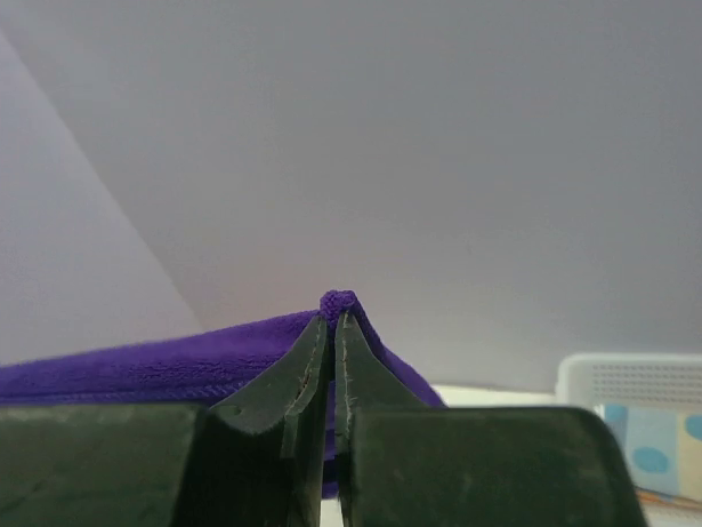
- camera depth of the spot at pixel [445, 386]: 88.5 cm
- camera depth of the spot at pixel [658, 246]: 57.3 cm
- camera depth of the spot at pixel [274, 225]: 79.5 cm
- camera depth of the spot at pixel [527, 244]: 63.8 cm
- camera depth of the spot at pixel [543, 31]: 48.4 cm
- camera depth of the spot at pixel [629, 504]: 3.0 cm
